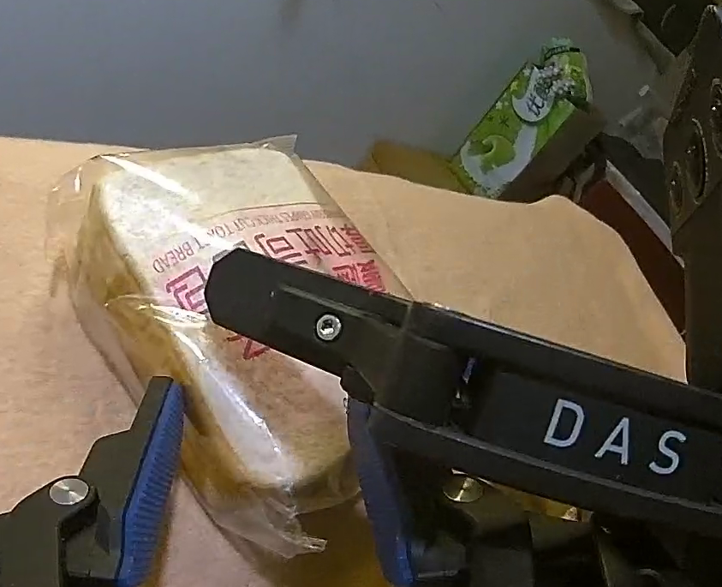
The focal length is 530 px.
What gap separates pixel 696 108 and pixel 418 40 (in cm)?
64.7

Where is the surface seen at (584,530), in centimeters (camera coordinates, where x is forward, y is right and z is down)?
(7.6, 3.8, 3.9)

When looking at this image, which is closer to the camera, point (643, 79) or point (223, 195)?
point (223, 195)

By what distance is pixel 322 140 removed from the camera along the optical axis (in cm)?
78.4

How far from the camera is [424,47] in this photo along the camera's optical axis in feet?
2.314

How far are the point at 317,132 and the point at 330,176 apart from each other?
0.553 m

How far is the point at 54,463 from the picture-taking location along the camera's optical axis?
114mm

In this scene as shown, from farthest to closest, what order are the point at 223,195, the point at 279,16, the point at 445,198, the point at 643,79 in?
the point at 643,79 > the point at 279,16 > the point at 445,198 > the point at 223,195

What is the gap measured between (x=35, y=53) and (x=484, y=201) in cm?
50.4

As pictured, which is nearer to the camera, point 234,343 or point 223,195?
point 234,343

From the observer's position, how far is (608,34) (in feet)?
2.713

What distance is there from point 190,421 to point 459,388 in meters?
0.079

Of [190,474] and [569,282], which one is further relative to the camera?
[569,282]

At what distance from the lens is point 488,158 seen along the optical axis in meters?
0.869

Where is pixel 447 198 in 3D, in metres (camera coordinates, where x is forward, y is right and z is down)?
(0.300, 0.051, -0.054)

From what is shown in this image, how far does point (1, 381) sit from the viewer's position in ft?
0.382

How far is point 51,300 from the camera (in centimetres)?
13.9

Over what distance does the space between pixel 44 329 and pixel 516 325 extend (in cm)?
21.4

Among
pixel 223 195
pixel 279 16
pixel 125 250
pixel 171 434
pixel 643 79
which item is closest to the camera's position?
pixel 171 434

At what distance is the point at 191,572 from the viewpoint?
0.119 metres

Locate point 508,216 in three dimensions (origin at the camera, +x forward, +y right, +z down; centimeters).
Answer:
(33.0, 9.6, -4.8)

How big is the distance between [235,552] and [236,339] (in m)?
0.060

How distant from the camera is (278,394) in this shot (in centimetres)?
12.6
